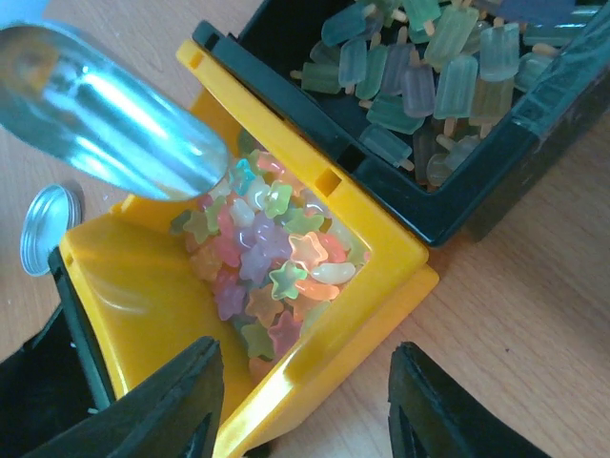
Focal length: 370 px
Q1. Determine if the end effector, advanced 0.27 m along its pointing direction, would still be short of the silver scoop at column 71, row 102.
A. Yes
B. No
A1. B.

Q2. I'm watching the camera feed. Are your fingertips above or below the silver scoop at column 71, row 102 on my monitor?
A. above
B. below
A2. B.

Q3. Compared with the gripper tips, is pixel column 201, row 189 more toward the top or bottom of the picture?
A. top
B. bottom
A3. A.

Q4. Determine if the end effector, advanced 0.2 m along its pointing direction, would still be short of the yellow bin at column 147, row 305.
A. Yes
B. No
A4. B.

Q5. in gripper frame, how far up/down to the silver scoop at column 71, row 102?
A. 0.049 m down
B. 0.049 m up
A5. B.

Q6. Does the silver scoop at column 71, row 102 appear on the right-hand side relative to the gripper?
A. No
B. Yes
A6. A.

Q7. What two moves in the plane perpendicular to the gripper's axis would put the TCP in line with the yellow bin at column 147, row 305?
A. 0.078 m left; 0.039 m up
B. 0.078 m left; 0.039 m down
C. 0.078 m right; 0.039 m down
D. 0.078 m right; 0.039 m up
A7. B.

